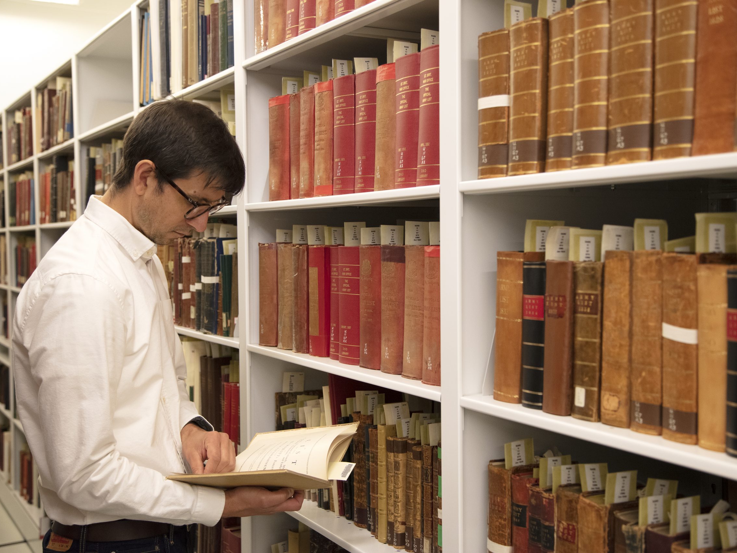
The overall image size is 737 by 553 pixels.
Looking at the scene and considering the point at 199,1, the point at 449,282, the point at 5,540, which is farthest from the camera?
the point at 5,540

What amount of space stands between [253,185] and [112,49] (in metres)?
1.86

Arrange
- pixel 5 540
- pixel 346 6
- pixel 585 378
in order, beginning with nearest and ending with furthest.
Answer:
pixel 585 378
pixel 346 6
pixel 5 540

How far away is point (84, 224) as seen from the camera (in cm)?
140

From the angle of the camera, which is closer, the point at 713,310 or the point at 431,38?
the point at 713,310

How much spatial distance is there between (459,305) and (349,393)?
0.64m

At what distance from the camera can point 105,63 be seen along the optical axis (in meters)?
3.43

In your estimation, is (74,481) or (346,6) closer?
(74,481)

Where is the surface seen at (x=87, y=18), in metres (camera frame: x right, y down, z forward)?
(-2.25, -2.06, 5.37)

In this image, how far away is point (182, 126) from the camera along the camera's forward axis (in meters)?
1.39

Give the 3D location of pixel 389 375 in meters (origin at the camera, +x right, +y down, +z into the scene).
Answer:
(0.04, 0.22, 1.45)

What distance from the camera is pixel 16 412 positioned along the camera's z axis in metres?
4.41

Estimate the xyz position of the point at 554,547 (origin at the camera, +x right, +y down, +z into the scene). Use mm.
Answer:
(311, 453, 1102)

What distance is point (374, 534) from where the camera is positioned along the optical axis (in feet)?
5.14

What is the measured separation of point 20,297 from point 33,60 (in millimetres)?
4766

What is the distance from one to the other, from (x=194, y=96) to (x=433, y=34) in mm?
1218

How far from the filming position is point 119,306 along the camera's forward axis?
4.11ft

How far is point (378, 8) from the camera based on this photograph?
1374 mm

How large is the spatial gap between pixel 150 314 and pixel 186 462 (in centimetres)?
35

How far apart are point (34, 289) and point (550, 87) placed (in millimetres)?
1005

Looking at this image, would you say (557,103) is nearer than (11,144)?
Yes

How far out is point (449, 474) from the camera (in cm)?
125

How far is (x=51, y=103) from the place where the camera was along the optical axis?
12.6ft
